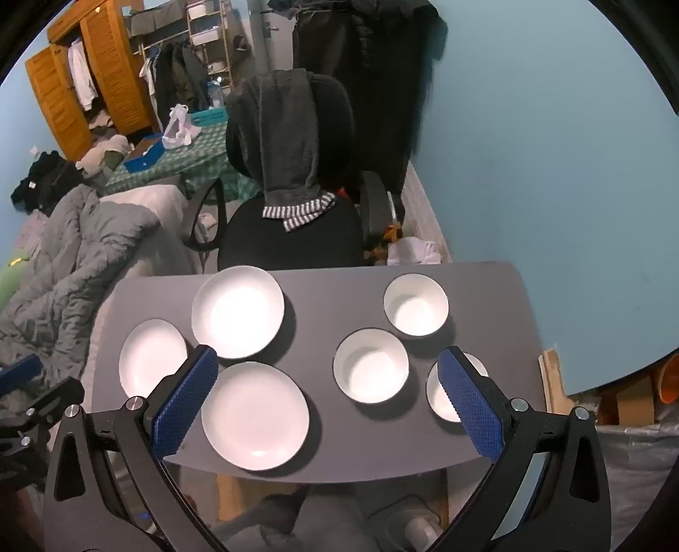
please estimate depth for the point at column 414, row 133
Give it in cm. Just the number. 96.5
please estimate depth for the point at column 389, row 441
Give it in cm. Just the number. 33.4
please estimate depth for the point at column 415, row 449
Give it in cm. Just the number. 32.3
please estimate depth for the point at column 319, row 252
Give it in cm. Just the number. 77.7
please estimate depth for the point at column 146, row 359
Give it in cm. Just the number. 39.2
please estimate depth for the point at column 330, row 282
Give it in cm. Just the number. 47.7
